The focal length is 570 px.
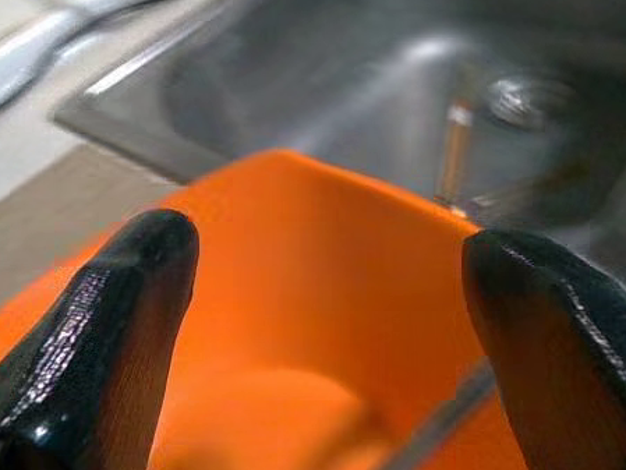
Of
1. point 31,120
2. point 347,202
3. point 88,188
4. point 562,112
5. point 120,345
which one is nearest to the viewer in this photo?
point 120,345

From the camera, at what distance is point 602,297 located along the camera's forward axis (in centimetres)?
7.2

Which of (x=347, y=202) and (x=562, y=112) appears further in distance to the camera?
(x=562, y=112)

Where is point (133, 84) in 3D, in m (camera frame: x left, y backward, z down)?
(0.138, -0.418, -0.115)

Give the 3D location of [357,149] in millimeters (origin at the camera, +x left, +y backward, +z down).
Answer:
(-47, -603, -91)

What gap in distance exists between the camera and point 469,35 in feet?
2.234

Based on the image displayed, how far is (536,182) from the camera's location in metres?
0.540

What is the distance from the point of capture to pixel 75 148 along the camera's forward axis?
0.371 m

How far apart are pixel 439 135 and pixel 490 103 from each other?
0.077 meters

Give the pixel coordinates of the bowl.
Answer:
[307, 283]

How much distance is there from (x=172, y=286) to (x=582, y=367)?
2.33 inches

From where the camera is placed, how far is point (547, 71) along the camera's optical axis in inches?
25.23

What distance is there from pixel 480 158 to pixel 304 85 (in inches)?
7.63

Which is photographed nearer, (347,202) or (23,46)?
(347,202)

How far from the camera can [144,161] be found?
13.71 inches

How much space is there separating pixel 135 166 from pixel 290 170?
0.552ft

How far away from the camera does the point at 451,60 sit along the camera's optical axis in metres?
0.681

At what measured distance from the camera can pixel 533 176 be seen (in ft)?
1.787
